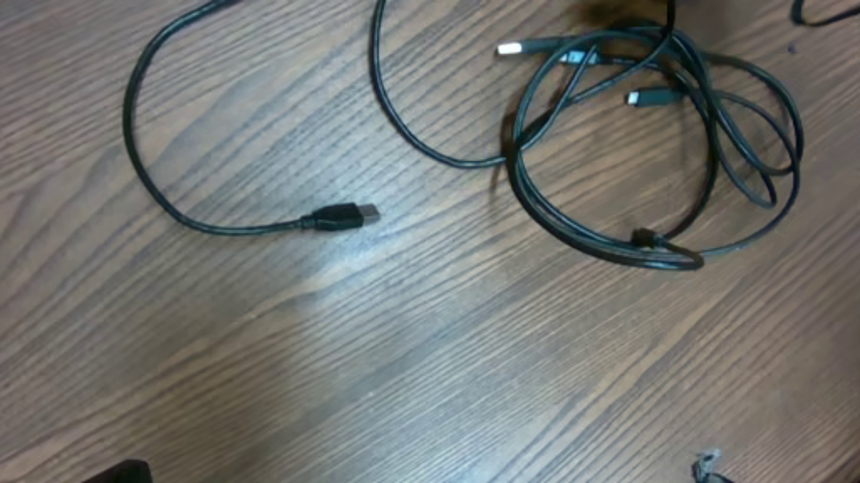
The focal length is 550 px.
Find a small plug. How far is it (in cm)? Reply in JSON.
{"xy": [342, 217], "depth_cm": 33.3}
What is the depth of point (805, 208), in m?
0.412
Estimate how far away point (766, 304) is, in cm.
40.9
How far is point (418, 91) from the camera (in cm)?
34.3
